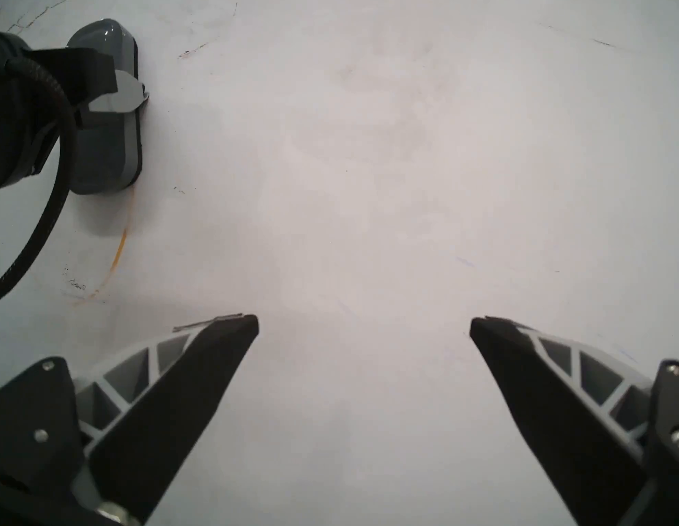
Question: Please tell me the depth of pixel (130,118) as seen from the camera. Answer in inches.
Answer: 8.3 in.

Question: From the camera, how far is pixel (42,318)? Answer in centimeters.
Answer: 25.8 cm.

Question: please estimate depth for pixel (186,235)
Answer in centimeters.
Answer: 23.3 cm.

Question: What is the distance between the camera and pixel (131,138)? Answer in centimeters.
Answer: 21.3 cm.

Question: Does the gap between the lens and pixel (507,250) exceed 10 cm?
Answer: Yes.

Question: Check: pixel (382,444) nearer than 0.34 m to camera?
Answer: Yes.

